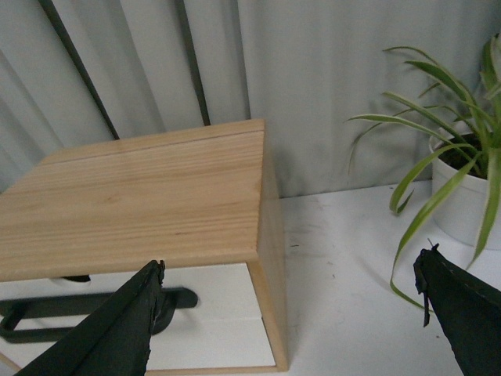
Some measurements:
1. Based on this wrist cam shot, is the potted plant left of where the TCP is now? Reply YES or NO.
NO.
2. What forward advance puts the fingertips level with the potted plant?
Still 31.9 cm.
